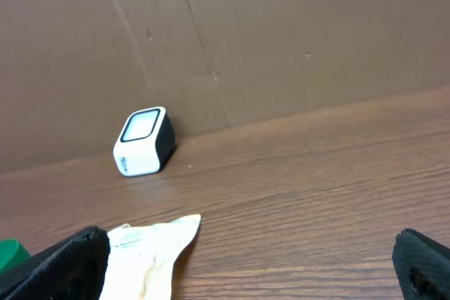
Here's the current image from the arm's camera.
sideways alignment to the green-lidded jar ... 25.4 centimetres to the left
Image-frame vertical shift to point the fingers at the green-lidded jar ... down
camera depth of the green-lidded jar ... 30.2 centimetres
